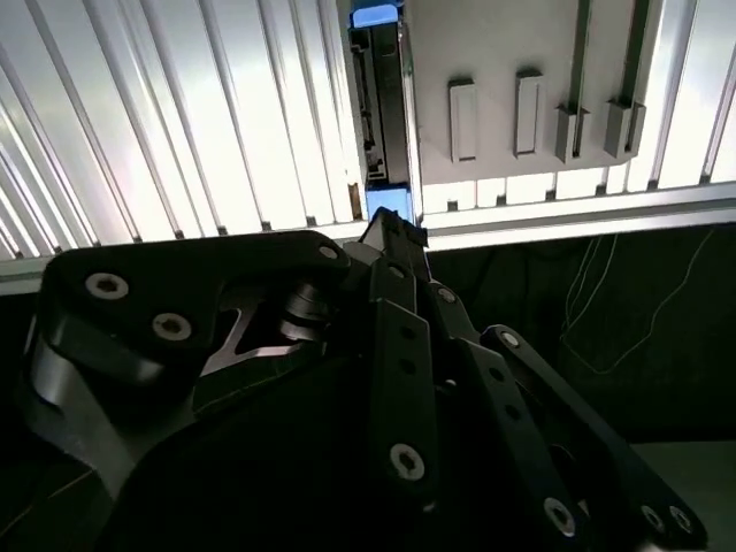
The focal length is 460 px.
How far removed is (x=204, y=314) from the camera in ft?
0.252

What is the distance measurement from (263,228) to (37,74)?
0.651ft

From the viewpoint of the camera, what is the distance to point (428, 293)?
12.5 centimetres

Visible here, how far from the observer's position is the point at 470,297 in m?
1.418

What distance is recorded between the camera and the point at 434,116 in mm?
330

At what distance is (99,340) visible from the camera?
66 millimetres

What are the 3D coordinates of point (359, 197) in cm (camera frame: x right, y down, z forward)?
(-0.6, -6.4, 37.9)

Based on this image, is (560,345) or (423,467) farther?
(560,345)

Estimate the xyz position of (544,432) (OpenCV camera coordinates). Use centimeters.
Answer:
(3.9, 3.5, 10.0)

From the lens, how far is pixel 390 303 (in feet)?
0.331

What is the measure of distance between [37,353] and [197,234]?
34.5 centimetres

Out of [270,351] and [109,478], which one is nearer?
[109,478]

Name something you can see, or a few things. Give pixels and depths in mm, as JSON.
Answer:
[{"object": "ribbed metal table", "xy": [173, 137], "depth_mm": 355}, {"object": "grey fixture plate", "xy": [506, 58], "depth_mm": 308}, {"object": "disk", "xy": [377, 114], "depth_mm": 191}]

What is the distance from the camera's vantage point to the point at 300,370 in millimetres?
83

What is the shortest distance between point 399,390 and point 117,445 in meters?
0.043

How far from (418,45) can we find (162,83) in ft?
0.617

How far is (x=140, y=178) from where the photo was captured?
14.73 inches
